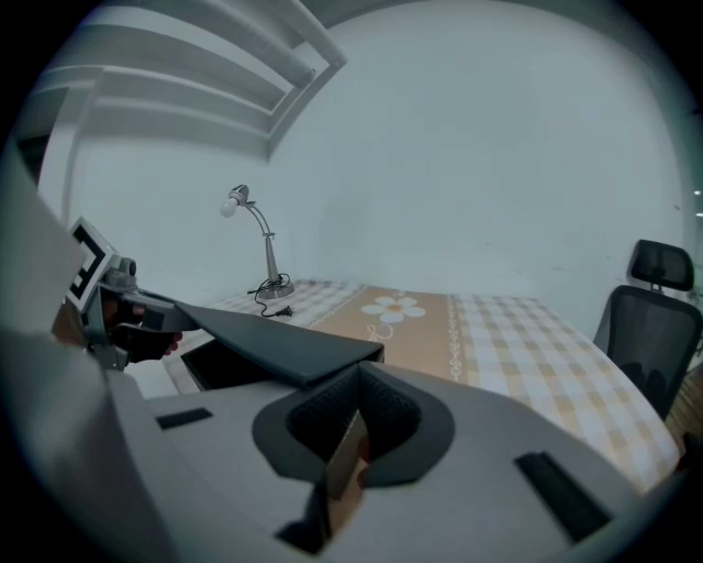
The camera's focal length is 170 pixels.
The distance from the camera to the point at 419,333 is 32.8 cm.
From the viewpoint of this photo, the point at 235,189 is 40.0 cm away.
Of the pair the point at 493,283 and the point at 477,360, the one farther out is the point at 493,283.
